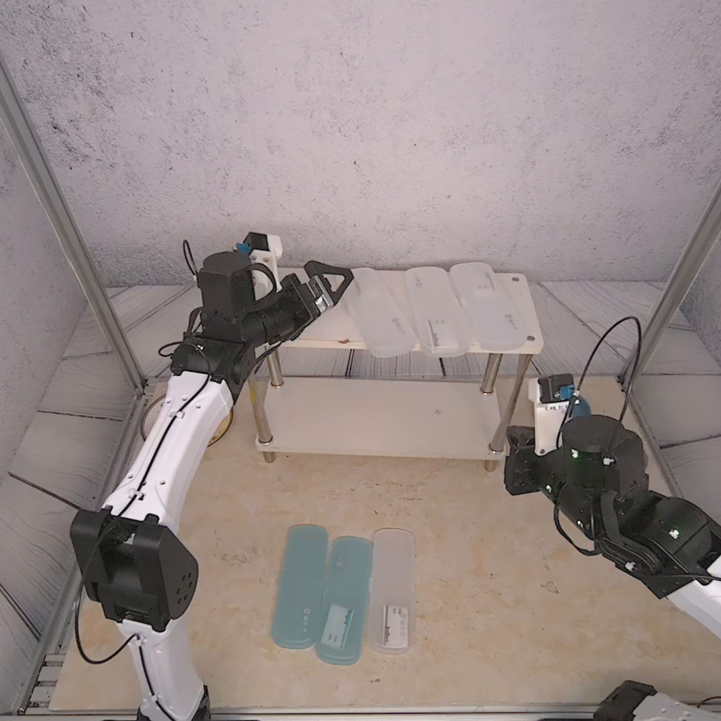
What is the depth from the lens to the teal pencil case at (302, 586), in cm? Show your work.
Physical size ≈ 22.6 cm
Edge pixels: (293, 649), (310, 523)
Size in pixels = √((310 - 293)² + (649 - 523)²) = 127 px
Focal length ≈ 520 px
Depth = focal length × physical size / size in pixels = 520 × 22.6 / 127 = 92.5 cm
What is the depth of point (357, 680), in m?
0.81
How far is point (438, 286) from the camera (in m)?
0.88
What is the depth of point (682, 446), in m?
1.09
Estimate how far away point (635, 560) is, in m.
0.47
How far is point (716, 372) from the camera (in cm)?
98.0
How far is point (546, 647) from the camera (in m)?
0.85
